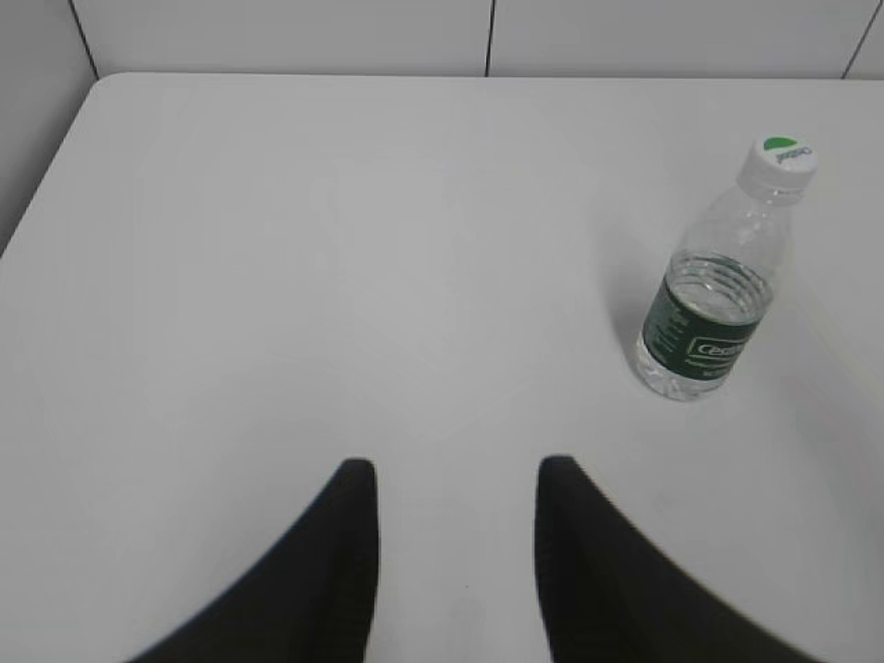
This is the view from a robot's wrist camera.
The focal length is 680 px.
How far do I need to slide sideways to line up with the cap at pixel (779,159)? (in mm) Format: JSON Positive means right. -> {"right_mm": 163}
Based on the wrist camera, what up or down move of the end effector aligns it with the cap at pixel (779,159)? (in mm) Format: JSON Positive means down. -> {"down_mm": -23}
